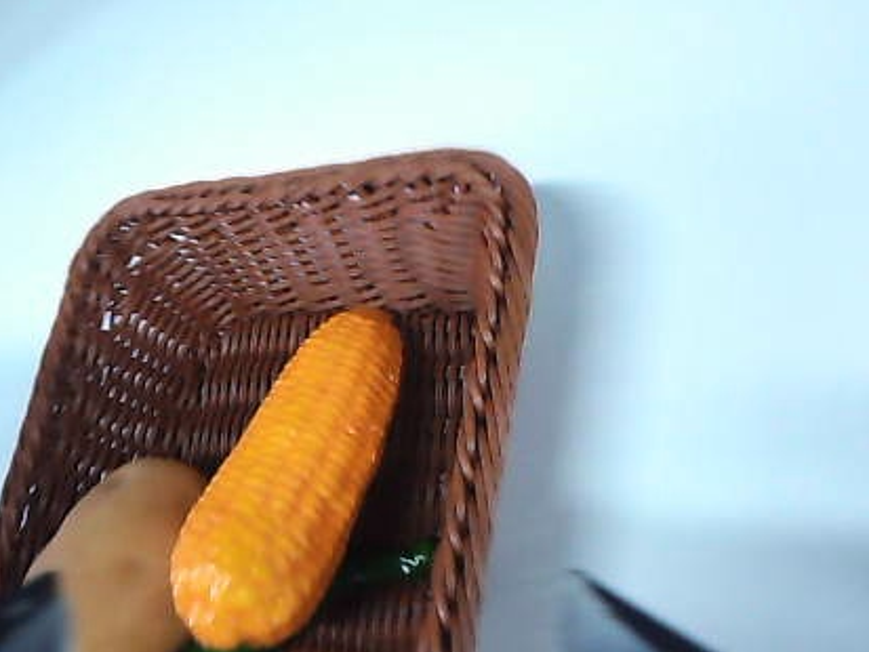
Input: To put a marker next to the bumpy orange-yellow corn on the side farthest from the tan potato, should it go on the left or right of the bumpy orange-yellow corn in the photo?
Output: right
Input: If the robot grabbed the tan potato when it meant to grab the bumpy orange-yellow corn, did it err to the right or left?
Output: left
